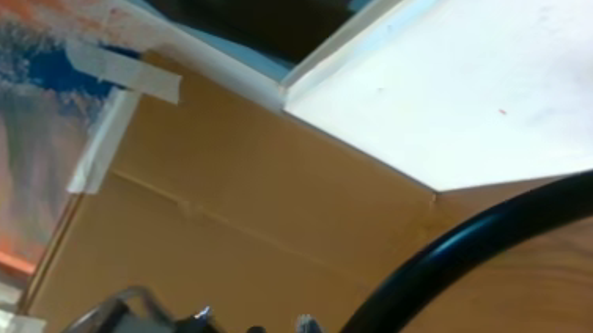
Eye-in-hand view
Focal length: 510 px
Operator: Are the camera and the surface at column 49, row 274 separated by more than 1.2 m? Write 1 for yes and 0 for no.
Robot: 0
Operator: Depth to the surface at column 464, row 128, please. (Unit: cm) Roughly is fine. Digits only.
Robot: 73
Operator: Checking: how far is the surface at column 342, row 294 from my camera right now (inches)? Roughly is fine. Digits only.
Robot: 36
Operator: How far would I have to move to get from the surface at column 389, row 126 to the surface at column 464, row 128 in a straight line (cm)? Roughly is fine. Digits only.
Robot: 13
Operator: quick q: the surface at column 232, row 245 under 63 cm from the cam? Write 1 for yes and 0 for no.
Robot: 0
